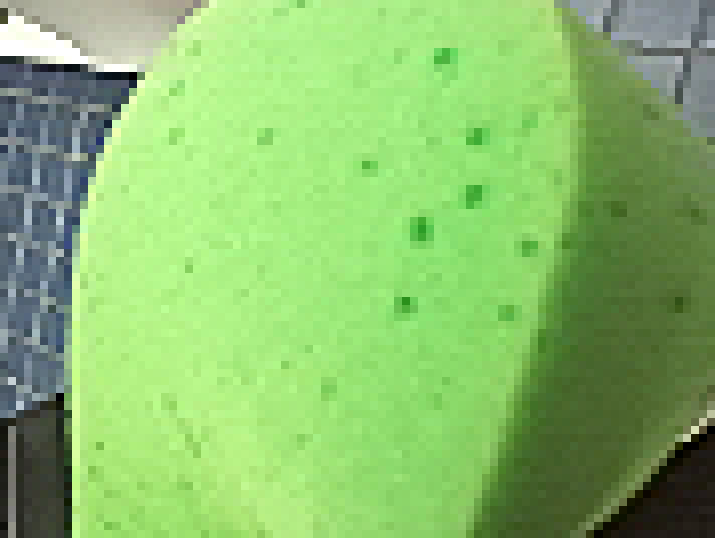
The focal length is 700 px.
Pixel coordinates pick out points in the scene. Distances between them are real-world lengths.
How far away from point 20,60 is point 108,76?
14.5 centimetres

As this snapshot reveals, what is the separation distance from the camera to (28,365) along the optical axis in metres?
0.72

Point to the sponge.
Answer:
(389, 285)

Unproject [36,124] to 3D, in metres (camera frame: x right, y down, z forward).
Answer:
(-0.352, -0.160, 0.729)

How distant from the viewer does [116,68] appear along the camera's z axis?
660 mm

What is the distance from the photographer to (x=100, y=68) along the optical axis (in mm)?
675

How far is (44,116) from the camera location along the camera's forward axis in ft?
2.37

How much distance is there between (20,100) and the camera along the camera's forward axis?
741 mm

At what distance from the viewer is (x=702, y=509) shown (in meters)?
0.22

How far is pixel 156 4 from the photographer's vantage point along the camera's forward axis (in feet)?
1.85

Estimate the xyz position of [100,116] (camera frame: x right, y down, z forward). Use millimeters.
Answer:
(-262, -157, 688)

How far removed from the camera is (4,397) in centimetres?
73.7
